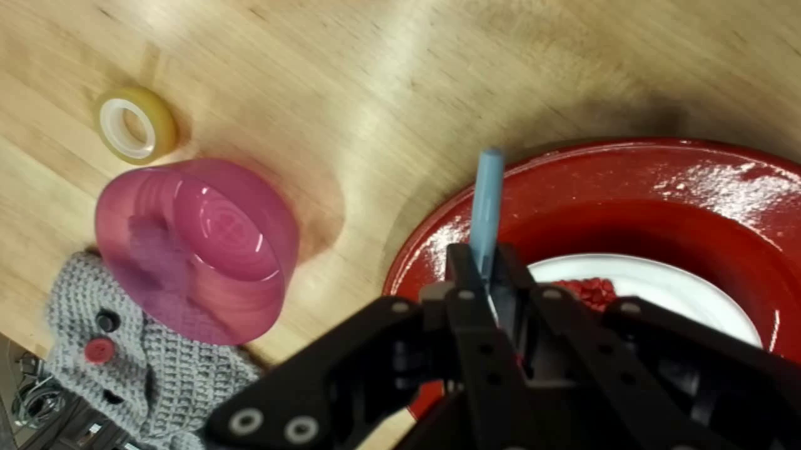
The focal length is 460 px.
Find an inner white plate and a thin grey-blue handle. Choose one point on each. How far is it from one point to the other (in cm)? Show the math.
Inner white plate: pixel (676, 297), depth: about 22.9 cm
Thin grey-blue handle: pixel (487, 200), depth: about 15.1 cm
Gap in the image plane: about 11.7 cm
Depth gap = 22.9 - 15.1 = 7.8 cm
Straight-line distance = sqrt(gap in the image plane^2 + depth gap^2) = sqrt(11.7^2 + 7.8^2) = 14.1 cm
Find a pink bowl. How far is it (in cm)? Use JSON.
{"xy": [269, 207], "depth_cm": 25.9}
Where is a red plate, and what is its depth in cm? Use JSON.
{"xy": [626, 179], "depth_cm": 20.2}
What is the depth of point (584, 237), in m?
0.232
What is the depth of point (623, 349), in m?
0.096
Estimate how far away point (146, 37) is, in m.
0.251
